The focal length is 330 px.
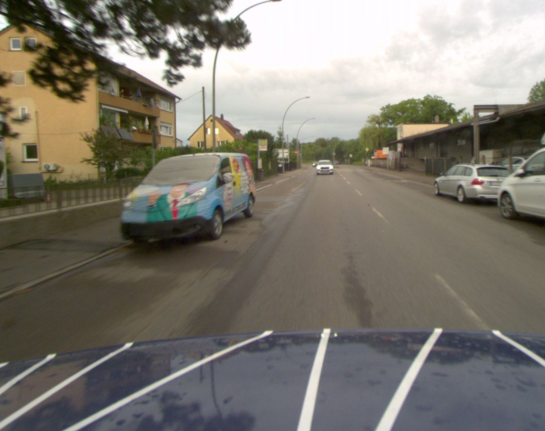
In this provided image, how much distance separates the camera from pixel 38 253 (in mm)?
7223

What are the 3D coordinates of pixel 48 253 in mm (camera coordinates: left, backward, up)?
(4103, -7228, -641)

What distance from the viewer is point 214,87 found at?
16745 millimetres

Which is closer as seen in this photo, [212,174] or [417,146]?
[212,174]

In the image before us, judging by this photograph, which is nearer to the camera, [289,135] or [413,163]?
[413,163]

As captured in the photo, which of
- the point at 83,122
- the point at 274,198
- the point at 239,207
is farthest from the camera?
the point at 83,122

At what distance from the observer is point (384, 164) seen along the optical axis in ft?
169

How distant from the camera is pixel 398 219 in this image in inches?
344

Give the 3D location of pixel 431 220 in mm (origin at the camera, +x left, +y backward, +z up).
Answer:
(-4334, -8500, -160)

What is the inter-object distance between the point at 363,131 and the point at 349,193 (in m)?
62.7

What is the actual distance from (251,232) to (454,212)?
20.5 ft

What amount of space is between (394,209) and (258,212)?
176 inches

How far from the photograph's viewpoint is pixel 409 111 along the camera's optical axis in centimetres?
6323

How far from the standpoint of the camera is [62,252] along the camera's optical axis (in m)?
7.30

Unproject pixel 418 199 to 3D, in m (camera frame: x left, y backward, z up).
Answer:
(-6.13, -12.98, 0.61)

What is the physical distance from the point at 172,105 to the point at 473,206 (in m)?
35.9

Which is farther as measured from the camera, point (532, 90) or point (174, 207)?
point (532, 90)

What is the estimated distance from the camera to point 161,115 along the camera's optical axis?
36.0 metres

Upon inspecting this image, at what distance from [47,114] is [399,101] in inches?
2374

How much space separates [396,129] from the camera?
232 feet

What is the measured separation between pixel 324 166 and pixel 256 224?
28471 millimetres

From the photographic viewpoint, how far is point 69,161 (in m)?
27.2

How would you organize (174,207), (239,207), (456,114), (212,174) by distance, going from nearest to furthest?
1. (174,207)
2. (212,174)
3. (239,207)
4. (456,114)
